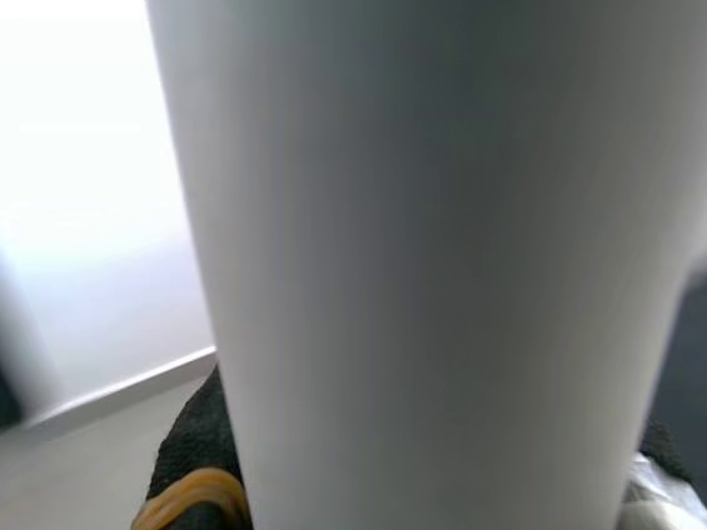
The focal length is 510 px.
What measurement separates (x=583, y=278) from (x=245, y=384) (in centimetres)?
3.9

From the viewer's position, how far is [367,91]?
0.135 ft

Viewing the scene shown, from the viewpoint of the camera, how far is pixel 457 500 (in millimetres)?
58

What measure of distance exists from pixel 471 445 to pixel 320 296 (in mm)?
23

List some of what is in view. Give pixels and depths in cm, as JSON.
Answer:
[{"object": "leg", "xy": [441, 261], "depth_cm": 4.5}]

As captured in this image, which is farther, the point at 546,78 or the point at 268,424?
the point at 268,424

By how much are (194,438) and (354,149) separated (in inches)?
1.88

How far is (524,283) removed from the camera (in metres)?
0.046

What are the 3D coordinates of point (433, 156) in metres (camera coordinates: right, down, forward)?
(0.007, -0.009, 0.042)

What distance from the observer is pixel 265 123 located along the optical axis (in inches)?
1.75

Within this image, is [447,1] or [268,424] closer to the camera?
[447,1]

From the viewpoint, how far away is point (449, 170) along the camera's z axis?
4.2 cm

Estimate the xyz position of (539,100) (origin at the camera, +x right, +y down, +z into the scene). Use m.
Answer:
(0.015, -0.013, 0.041)

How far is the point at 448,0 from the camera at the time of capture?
0.039m

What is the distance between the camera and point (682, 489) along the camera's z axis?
2.65 inches

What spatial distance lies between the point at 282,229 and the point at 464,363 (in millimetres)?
22

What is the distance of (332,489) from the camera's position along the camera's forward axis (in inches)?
2.41
